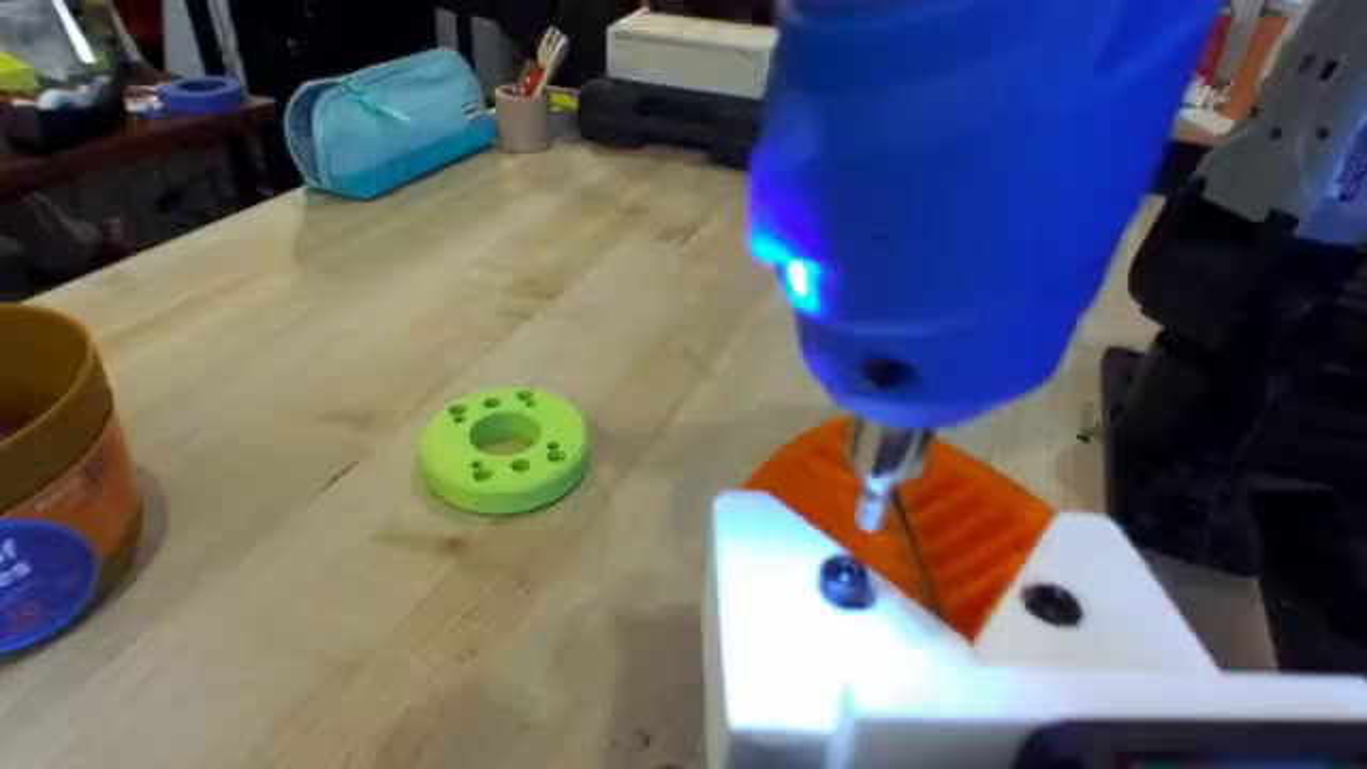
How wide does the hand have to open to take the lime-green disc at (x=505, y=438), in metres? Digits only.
0.086
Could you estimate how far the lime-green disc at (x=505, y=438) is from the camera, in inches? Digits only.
17.0
